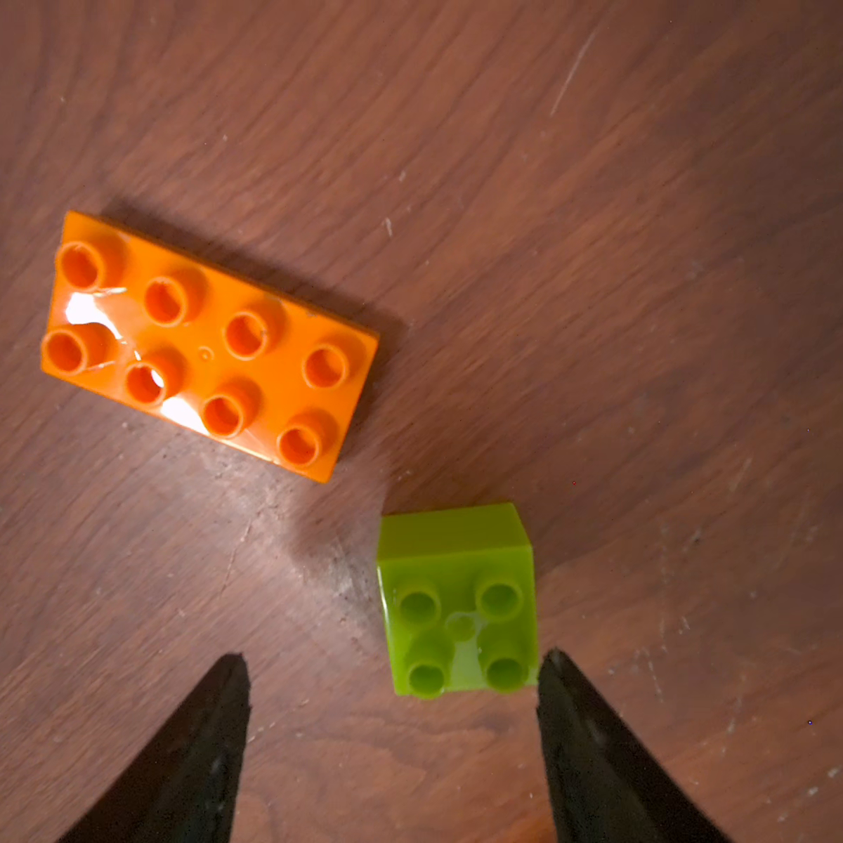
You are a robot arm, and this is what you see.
Operator: the depth at the small green brick @ (456, 606)?
Robot: The camera is 9.9 cm from the small green brick @ (456, 606).
Operator: Find the depth of the orange brick @ (208, 346).
Robot: That's 9.9 cm.
Operator: For my lab report, what is the width of the small green brick @ (456, 606)?
Robot: I'd say 3.2 cm.
